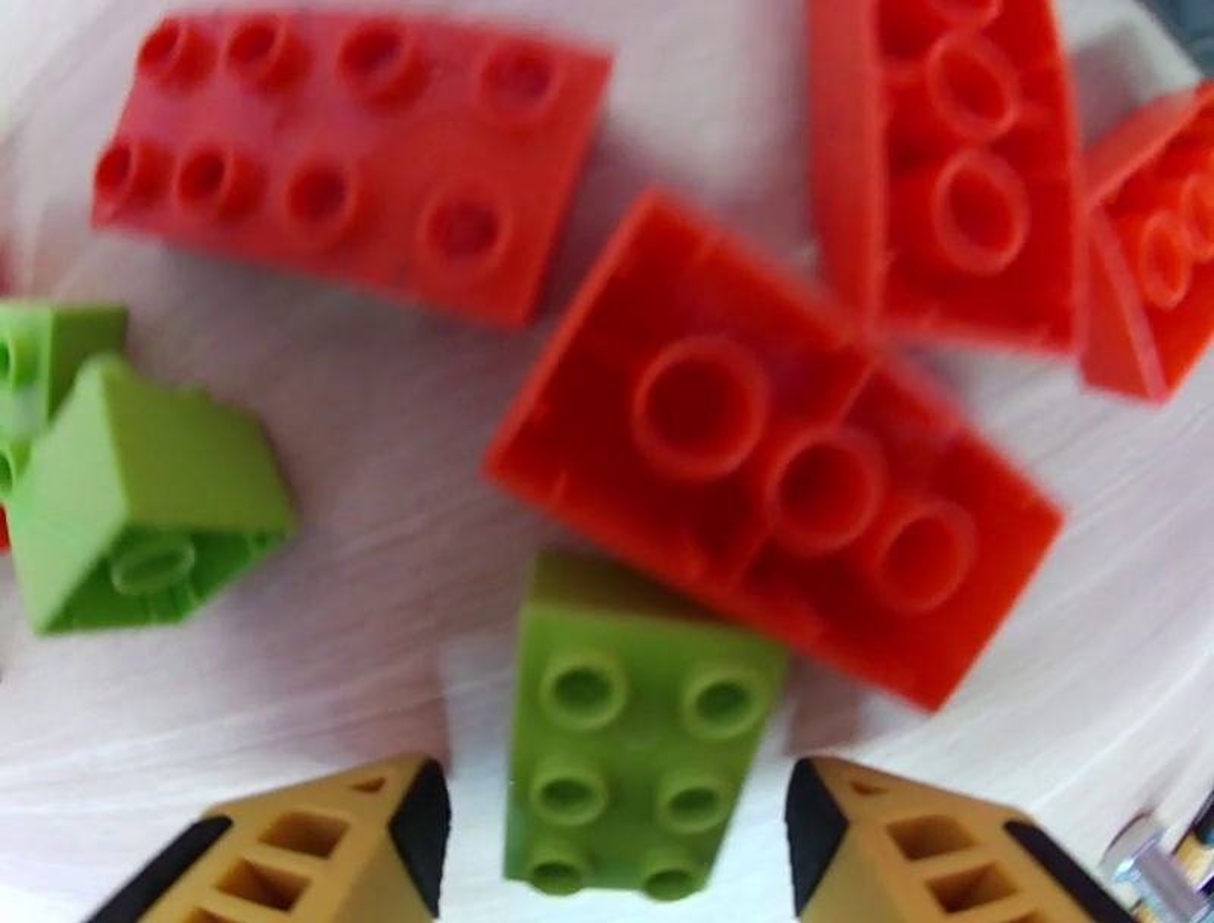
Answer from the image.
What's the distance from my viewpoint to the green lego @ (647, 697)?

That's 7.1 cm.

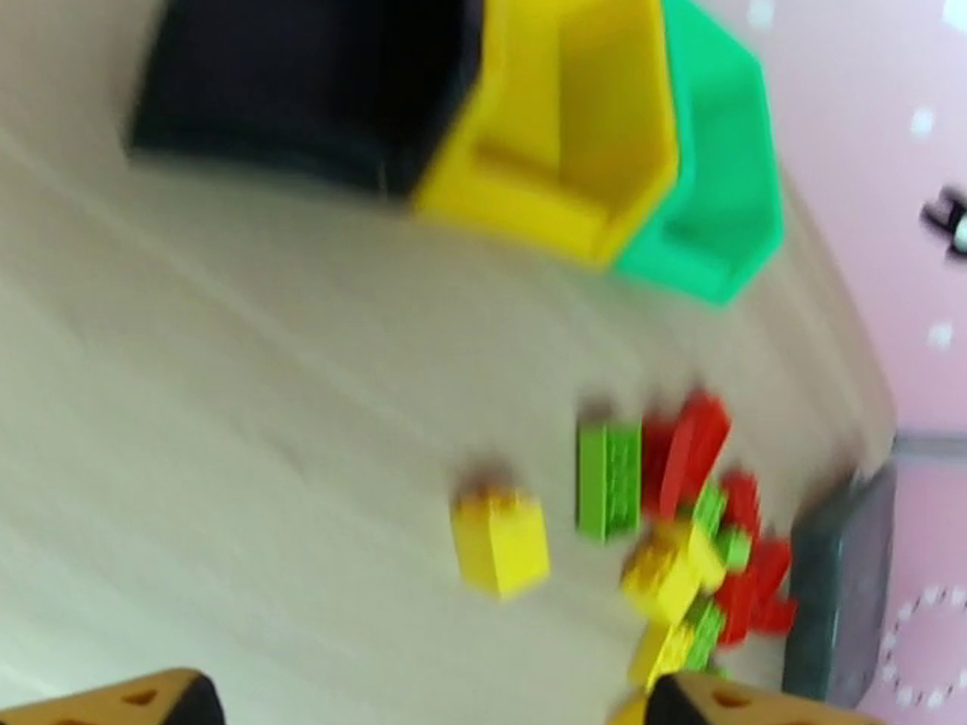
What's the distance from my viewpoint to the yellow bin @ (560, 155)?

That's 34.2 cm.

